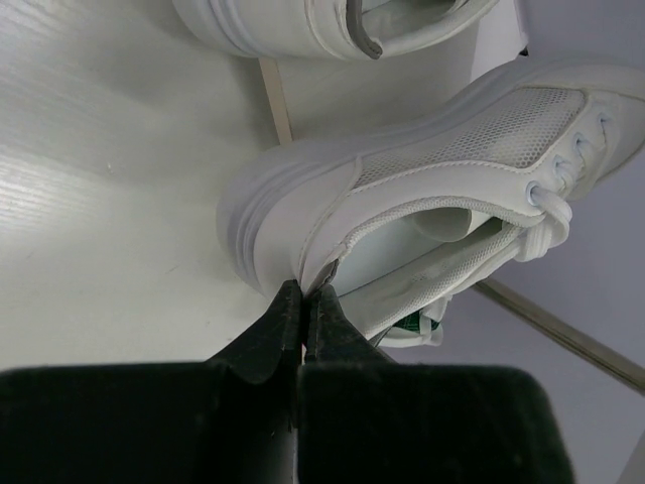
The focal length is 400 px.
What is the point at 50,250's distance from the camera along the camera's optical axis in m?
0.231

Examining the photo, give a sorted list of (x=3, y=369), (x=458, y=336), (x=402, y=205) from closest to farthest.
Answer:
(x=402, y=205) → (x=3, y=369) → (x=458, y=336)

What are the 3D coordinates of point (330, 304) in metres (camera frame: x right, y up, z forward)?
(0.001, -0.017, 0.118)

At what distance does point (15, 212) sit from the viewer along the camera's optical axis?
0.682 feet

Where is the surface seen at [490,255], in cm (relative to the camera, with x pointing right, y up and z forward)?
(7.2, -0.3, 17.2)

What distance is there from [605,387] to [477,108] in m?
0.473

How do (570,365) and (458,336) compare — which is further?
(458,336)

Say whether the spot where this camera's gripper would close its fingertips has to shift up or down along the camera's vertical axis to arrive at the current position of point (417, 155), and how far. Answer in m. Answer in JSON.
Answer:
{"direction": "up", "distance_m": 0.049}

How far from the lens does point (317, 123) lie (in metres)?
0.241

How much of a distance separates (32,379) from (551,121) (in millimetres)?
173

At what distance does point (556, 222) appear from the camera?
6.10 inches

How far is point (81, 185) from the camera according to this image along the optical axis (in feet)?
0.736

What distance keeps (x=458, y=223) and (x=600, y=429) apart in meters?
0.473

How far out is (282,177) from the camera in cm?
15.3

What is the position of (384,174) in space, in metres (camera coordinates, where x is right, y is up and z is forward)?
(0.021, 0.025, 0.137)

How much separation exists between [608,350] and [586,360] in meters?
0.028

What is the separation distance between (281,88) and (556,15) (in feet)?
1.446

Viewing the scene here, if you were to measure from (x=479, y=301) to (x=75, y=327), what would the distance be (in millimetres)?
495

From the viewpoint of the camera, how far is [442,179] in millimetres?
136

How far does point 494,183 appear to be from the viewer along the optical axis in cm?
14.0

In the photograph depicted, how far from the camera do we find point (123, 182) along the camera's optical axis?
0.241 m

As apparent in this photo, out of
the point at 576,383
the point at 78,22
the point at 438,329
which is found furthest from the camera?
the point at 576,383

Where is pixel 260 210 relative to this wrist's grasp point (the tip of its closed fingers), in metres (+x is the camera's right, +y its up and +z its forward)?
(-0.019, 0.031, 0.005)

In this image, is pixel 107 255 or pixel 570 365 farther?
pixel 570 365

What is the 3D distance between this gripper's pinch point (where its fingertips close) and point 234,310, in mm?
254

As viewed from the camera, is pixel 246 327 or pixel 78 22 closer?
pixel 78 22

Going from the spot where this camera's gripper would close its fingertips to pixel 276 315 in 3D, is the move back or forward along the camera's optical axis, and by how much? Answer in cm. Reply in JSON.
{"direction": "back", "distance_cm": 4.1}
